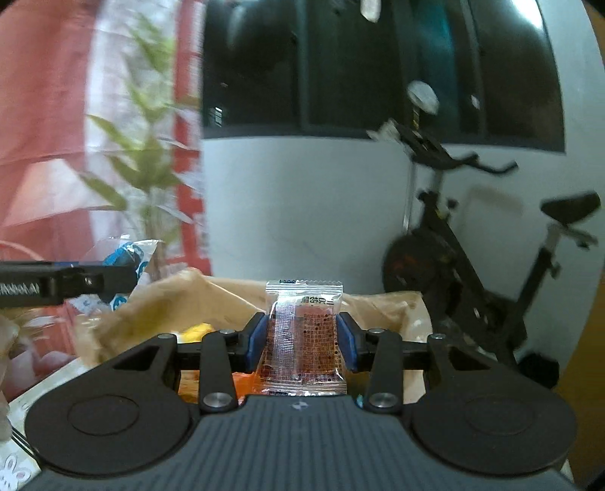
Point x=252, y=9 has a depth from the camera of 109.8 cm.
Point x=320, y=309 has a depth from the camera of 13.7 cm.
Point x=284, y=316 has a depth from the camera of 13.5 cm.
Point x=320, y=308 has a depth from the camera of 13.8 cm.
Point x=310, y=201 has a depth from the camera of 129.6 cm.
Point x=180, y=212 has a depth from the camera of 75.8 cm.
